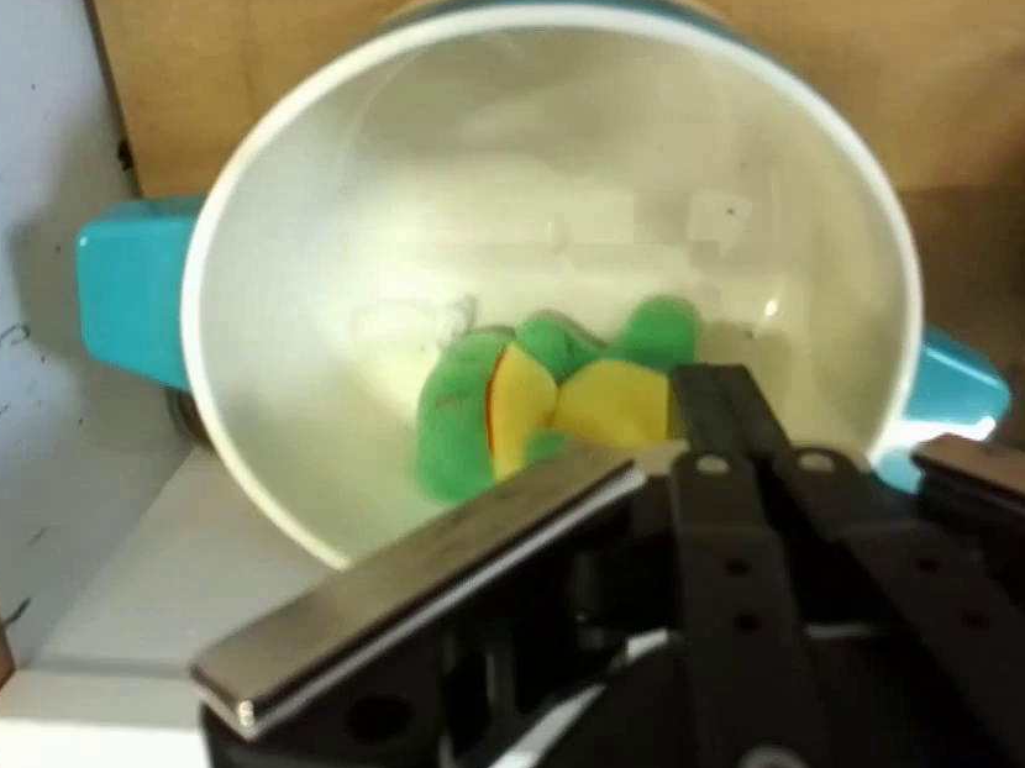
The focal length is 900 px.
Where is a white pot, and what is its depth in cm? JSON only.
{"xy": [537, 172], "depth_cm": 19.3}
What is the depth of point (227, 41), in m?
0.188
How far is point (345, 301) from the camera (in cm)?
18.9
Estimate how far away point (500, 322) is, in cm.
20.6
